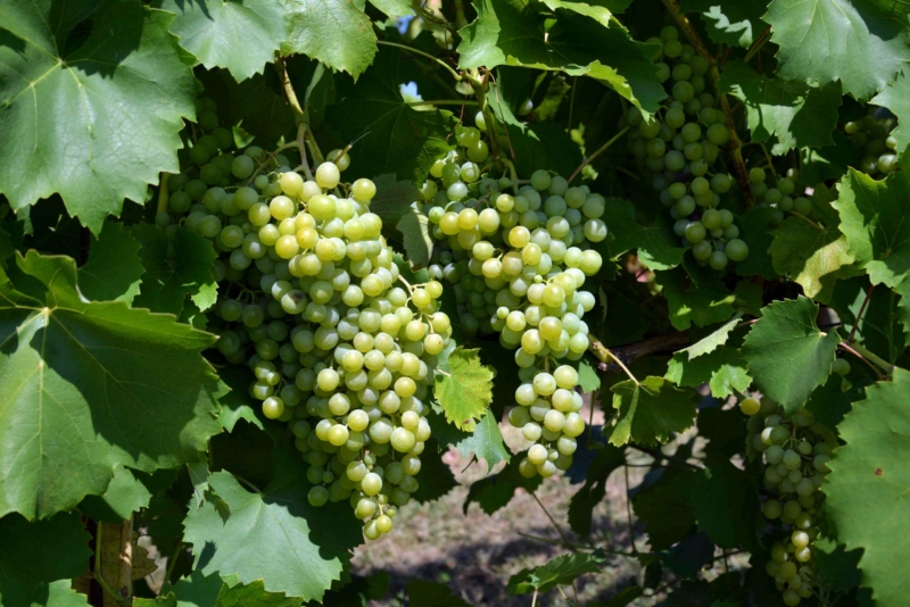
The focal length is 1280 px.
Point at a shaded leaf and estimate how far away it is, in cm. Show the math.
Position in the image: (789, 352)
Opposite edges: (787, 414), (792, 299)
Span in the image = sqrt((792 - 787)^2 + (414 - 299)^2) = 115 px
Physical span: about 6.8 cm
Distance = focal length * physical span / span in the image = 1280 * 6.8 / 115 = 75.7 cm
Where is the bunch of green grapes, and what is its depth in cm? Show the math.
Position in the image: (322, 321)
Opposite edges: (240, 154), (404, 501)
Span in the image = sqrt((404 - 240)^2 + (501 - 154)^2) = 384 px
Physical span: about 21.9 cm
Distance = focal length * physical span / span in the image = 1280 * 21.9 / 384 = 73.0 cm
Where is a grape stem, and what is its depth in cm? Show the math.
Position in the image: (596, 154)
Opposite edges: (565, 180), (628, 127)
Span in the image = sqrt((628 - 565)^2 + (180 - 127)^2) = 82 px
Physical span: about 5.2 cm
Distance = focal length * physical span / span in the image = 1280 * 5.2 / 82 = 81.2 cm
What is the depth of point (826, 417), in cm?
78.9
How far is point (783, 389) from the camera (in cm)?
75.1
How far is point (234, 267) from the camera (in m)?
0.733
